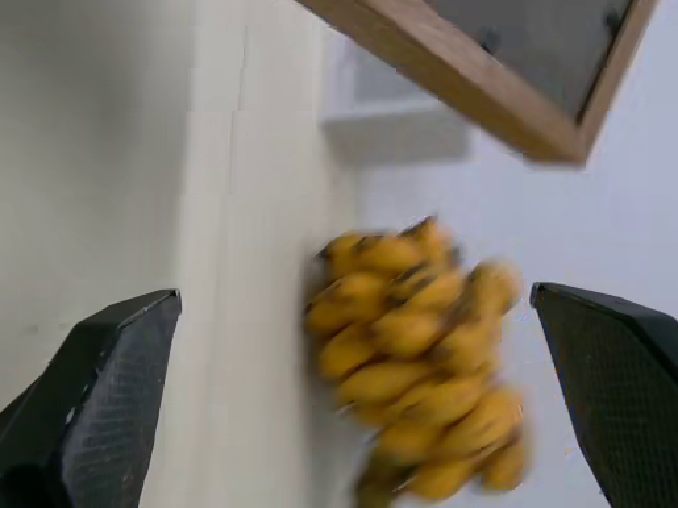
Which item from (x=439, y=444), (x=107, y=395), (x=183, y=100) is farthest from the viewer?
(x=439, y=444)

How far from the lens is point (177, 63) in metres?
0.241

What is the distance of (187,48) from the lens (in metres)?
0.250

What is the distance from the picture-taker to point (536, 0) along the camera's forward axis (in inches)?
6.39

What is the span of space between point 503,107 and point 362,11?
56 millimetres

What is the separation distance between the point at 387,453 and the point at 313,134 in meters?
0.281

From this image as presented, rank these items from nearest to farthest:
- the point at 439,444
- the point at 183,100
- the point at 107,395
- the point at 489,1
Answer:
the point at 107,395
the point at 489,1
the point at 183,100
the point at 439,444

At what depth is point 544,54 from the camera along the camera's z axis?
0.166m

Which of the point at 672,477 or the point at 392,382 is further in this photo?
the point at 392,382

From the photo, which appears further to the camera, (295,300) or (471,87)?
(295,300)

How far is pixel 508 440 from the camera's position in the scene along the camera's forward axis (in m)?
0.395

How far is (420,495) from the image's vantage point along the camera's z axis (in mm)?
391

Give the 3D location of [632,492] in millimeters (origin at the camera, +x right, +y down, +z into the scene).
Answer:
(41, 34, 74)

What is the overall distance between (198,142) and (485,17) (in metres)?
0.155

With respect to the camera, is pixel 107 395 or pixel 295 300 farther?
pixel 295 300

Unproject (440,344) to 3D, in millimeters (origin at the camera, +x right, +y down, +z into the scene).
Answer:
(75, 67, 386)

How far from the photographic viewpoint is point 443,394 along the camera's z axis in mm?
381

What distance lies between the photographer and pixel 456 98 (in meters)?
0.159

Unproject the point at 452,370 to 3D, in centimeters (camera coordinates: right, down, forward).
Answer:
(8.3, 8.6, 38.5)

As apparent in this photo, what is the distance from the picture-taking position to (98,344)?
0.226 ft

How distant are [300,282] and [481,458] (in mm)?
193

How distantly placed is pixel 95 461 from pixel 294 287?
35.0cm
